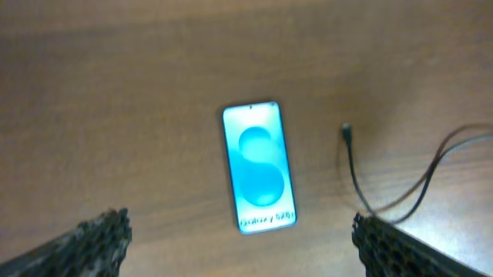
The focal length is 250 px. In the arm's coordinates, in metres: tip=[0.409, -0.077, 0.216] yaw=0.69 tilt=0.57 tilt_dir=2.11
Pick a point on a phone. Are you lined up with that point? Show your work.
Phone: at (254, 134)
Going straight down, the gripper lands at: (228, 184)
Offset right in the picture ≈ 0.032 m
Offset up in the picture ≈ 0.064 m
Picture right, in the arm's axes = (cos(yaw), sin(yaw)) = (cos(0.69), sin(0.69)) = (0.771, 0.637)
Picture up, in the arm's axes = (-sin(yaw), cos(yaw)) = (-0.637, 0.771)
Move = offset right * picture right + offset up * picture up = 0.032 * (0.771, 0.637) + 0.064 * (-0.637, 0.771) = (-0.016, 0.070) m
New position = tip + move = (0.409, -0.077) + (-0.016, 0.070) = (0.393, -0.007) m
Distance to move = sqrt((-0.016)^2 + 0.070^2) = 0.072 m
Lined up (within 0.02 m)? 0.072 >= 0.02, so no
